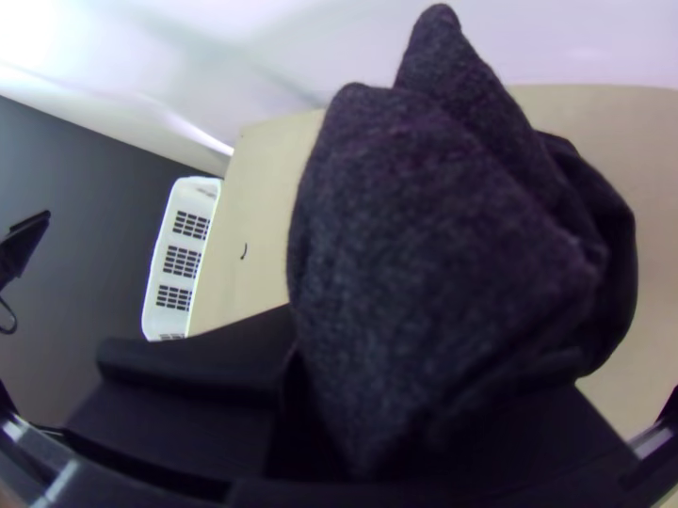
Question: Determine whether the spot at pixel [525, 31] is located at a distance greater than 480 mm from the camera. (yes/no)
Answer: no

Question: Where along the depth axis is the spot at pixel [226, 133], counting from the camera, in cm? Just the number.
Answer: 94.5

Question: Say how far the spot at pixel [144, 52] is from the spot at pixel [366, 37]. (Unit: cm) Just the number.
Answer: 48.4

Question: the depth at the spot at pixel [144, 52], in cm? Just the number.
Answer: 49.7

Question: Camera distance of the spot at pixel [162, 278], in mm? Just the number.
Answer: 1018

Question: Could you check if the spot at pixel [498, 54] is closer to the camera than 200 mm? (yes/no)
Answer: no

